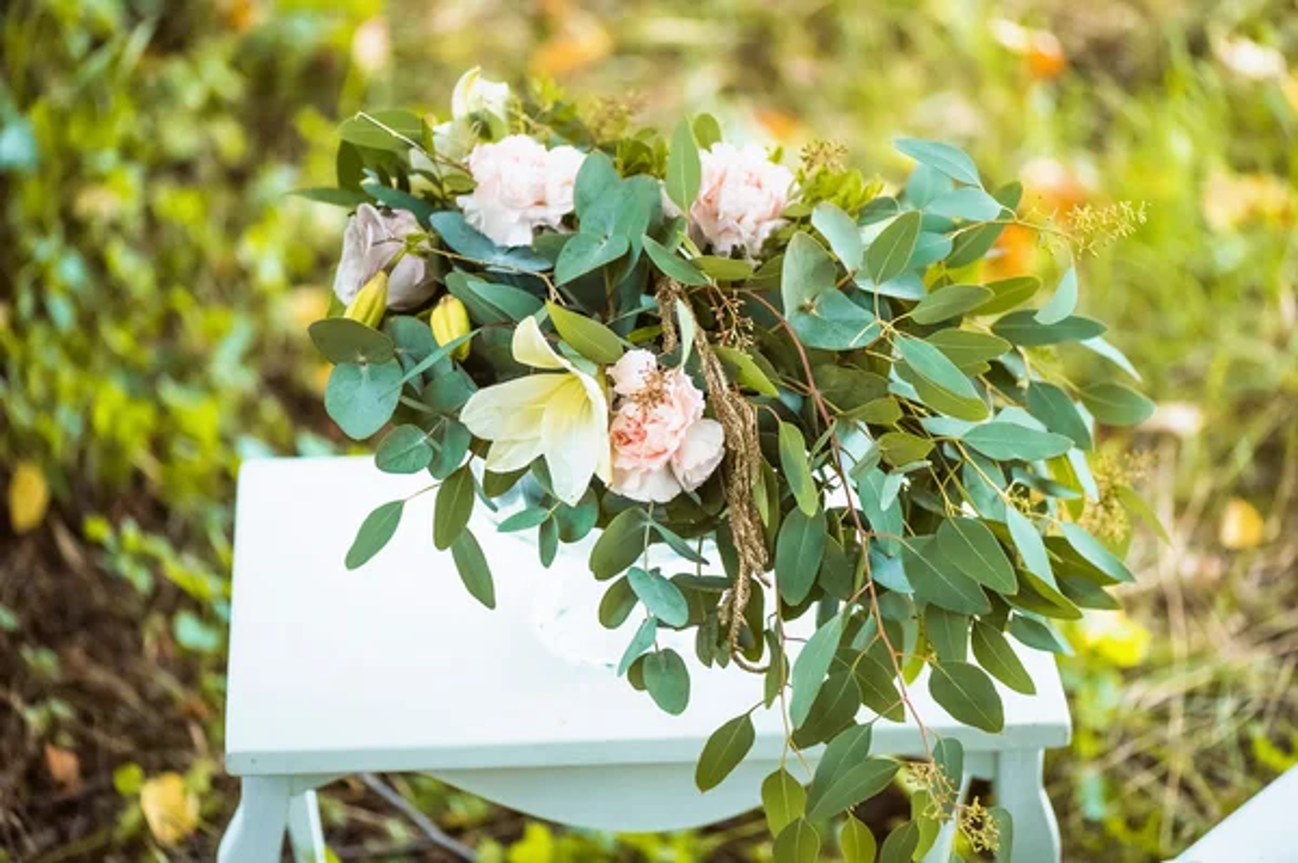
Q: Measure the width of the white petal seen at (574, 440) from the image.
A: 0.03 m
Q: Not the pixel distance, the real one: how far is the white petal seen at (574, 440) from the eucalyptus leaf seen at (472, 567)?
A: 0.12 m
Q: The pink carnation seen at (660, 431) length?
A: 0.07 m
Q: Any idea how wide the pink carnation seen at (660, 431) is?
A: 0.05 m
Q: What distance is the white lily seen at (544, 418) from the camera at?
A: 1.22 m
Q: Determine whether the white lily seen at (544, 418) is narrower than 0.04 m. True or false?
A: false
